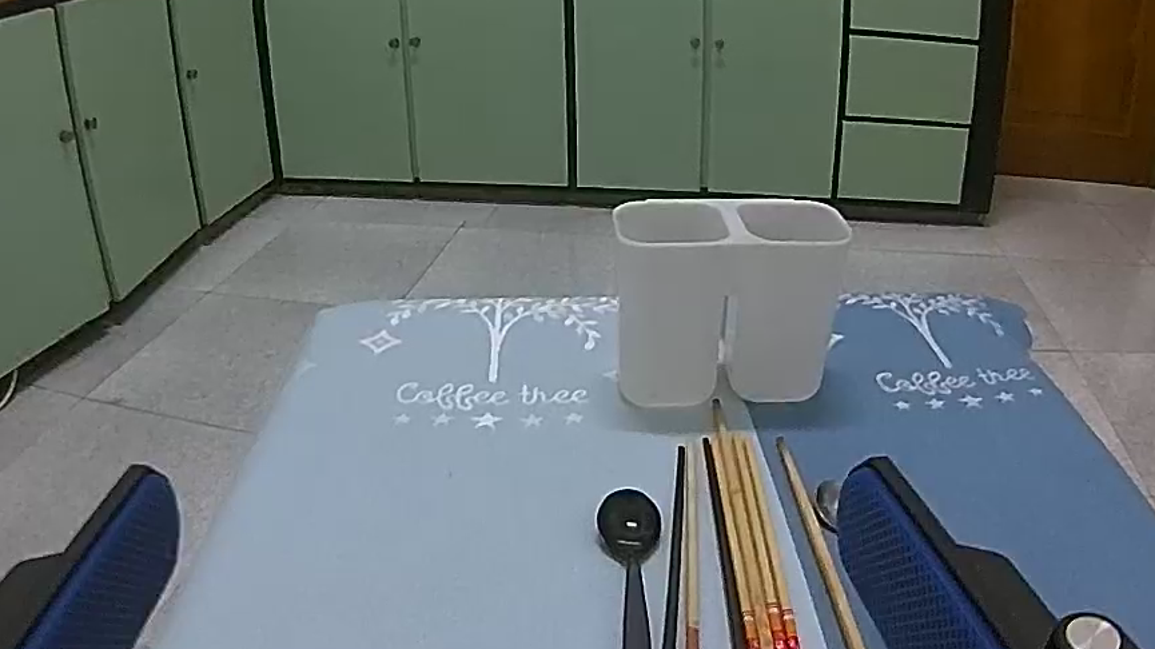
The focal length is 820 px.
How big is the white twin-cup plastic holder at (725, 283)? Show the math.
True size ≈ 13.3 cm
Opposite edges: (731, 199), (735, 392)
Size in pixels = √((735 − 731)² + (392 − 199)²) = 193 px
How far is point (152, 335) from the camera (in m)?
1.707
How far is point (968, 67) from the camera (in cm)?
189.7
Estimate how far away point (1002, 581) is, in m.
0.076
